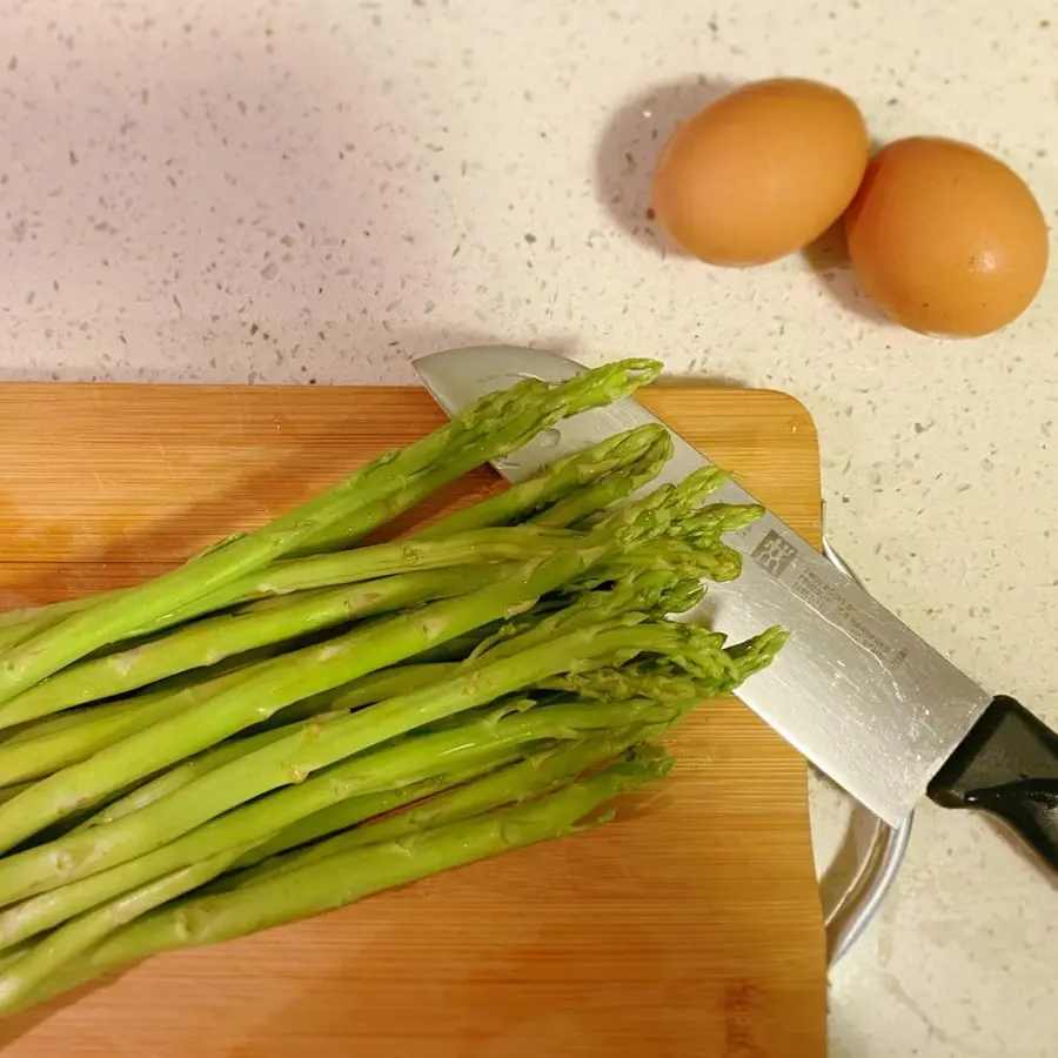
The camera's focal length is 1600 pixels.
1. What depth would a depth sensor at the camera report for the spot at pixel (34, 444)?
42 cm
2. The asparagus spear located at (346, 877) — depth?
38 cm
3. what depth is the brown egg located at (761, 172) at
41 cm
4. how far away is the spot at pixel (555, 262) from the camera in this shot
45 cm
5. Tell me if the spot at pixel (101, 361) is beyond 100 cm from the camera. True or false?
false
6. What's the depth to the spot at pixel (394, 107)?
46 cm
